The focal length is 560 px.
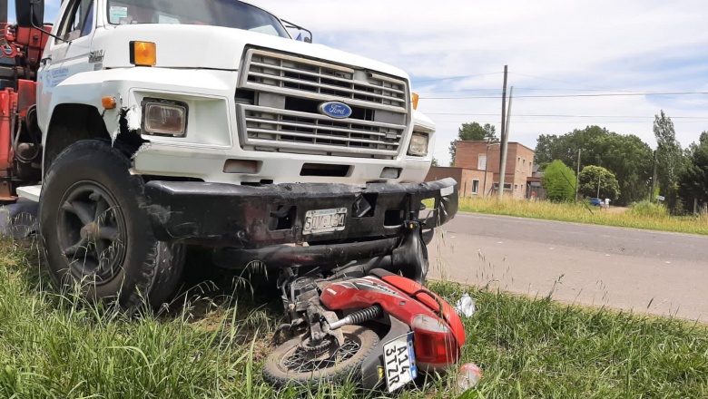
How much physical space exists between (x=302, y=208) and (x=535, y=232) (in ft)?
29.4

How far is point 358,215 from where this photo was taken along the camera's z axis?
3477 millimetres

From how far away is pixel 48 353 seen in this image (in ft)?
8.27

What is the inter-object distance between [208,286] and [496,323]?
6.26ft

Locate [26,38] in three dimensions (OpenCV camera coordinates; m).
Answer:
(-3.19, -1.57, 5.47)

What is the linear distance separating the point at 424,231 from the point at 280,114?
5.61ft

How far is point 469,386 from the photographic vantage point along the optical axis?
8.56 feet

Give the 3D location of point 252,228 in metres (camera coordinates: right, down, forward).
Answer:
(-0.53, 0.15, 2.95)

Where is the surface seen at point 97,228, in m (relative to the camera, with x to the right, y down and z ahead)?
(-1.51, 0.17, 3.31)

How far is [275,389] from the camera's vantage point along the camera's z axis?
8.25 ft

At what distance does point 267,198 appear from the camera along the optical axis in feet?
9.84

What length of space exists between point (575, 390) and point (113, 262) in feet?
8.39

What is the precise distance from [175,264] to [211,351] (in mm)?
733

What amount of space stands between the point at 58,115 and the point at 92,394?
2.43m

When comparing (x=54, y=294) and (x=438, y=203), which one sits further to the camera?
(x=438, y=203)

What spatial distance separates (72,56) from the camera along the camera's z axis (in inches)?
158

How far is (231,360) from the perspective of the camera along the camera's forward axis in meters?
2.84

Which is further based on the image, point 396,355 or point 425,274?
point 425,274

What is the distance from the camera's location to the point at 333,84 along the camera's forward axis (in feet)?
11.4

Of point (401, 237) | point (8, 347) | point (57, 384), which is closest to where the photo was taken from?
point (57, 384)

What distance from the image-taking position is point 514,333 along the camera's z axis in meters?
3.45

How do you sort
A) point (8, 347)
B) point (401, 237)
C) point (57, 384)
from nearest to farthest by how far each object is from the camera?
1. point (57, 384)
2. point (8, 347)
3. point (401, 237)

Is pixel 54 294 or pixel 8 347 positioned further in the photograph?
pixel 54 294
